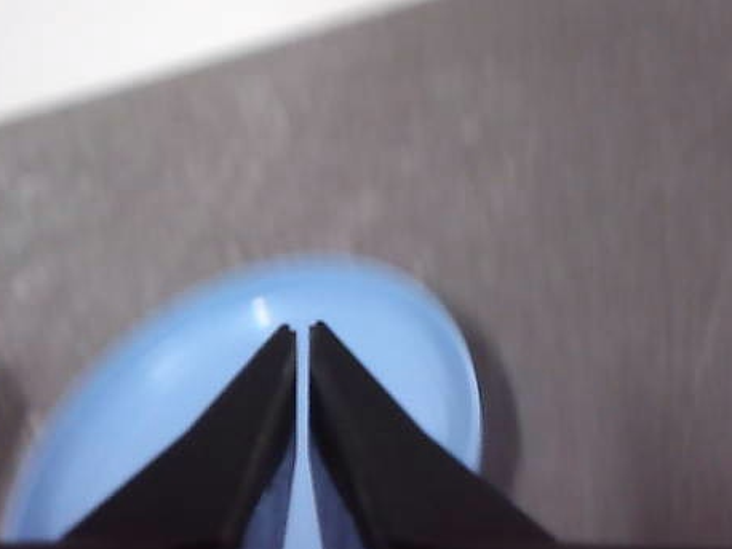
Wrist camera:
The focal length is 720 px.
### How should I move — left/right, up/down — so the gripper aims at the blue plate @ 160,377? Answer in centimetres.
left 6.9 centimetres; down 15.1 centimetres

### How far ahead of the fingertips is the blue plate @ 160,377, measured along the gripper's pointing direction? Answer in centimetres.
about 19.3 centimetres

